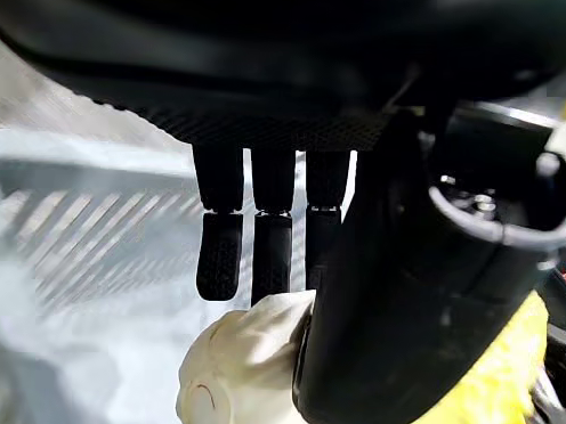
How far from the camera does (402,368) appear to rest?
0.077m

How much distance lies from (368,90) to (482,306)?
0.044 m

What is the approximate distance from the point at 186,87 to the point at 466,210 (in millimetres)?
53

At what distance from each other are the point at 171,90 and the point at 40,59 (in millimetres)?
21

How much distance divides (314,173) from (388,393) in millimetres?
97

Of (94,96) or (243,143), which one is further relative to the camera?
(243,143)

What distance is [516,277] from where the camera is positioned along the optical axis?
56 mm

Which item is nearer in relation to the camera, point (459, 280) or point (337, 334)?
point (459, 280)

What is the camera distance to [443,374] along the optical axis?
0.074m

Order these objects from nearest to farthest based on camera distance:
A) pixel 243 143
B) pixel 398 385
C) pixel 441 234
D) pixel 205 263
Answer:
1. pixel 441 234
2. pixel 398 385
3. pixel 243 143
4. pixel 205 263

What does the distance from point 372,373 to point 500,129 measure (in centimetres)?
6.0

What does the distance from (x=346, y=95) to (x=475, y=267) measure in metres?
0.037

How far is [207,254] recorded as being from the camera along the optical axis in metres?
0.145

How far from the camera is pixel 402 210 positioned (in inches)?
2.34

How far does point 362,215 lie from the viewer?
68 mm

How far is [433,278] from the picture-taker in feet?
0.198

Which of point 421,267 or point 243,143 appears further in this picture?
point 243,143

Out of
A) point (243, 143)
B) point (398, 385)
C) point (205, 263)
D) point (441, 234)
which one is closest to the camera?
point (441, 234)

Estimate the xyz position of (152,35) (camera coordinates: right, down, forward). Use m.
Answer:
(-0.020, -0.027, 0.056)

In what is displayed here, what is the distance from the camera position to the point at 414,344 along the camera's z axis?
7.2 cm

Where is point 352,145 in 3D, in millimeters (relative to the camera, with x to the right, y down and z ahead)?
(19, -18, 94)

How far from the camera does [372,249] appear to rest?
2.59 inches

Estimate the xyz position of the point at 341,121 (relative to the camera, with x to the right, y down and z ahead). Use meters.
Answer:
(0.014, -0.022, 0.084)
